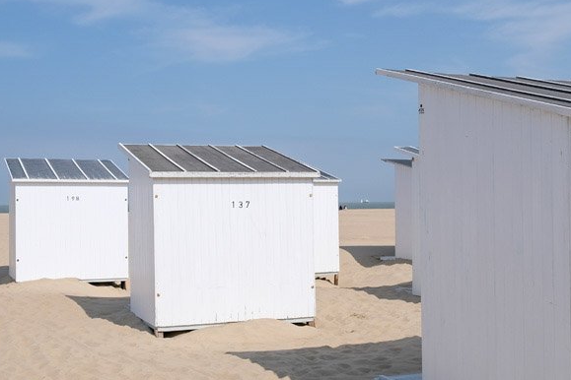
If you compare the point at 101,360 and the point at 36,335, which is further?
the point at 36,335

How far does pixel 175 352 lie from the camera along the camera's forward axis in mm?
9387

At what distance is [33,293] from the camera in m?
14.2

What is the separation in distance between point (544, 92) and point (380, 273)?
1356 cm

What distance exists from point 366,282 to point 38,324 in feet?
30.3

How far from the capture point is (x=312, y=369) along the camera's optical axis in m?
8.51

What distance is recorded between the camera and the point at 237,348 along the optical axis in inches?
398

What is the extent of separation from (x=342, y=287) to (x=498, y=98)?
463 inches

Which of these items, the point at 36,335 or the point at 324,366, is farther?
the point at 36,335

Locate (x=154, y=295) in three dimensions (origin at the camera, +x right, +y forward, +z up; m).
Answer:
(-1.91, 10.82, -1.55)

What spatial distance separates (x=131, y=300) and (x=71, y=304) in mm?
1565

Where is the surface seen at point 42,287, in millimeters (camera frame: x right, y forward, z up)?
(-4973, 15202, -2018)

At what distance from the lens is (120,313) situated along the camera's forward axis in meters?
12.6

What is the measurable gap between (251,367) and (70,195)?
946 centimetres

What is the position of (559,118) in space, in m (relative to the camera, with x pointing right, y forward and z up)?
(1.91, 5.30, 0.49)

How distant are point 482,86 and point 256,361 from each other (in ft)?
14.4

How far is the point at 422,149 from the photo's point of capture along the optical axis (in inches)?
273

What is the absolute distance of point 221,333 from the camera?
10.7 m

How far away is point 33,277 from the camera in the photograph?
16370mm

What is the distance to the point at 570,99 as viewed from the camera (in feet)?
19.2
